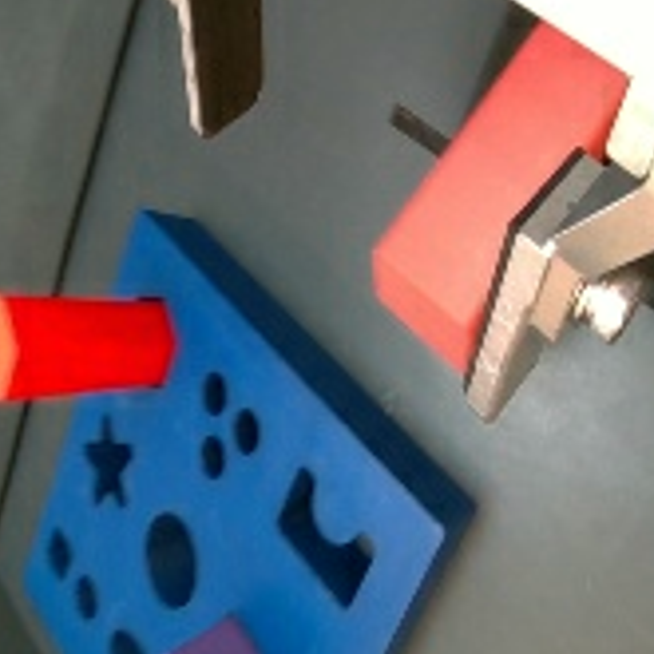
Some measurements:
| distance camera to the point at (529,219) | 11 cm. |
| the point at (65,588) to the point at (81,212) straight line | 21 cm. |
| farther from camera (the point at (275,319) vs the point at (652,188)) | The point at (275,319). |
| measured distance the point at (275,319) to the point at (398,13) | 14 cm. |
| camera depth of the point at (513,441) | 31 cm. |
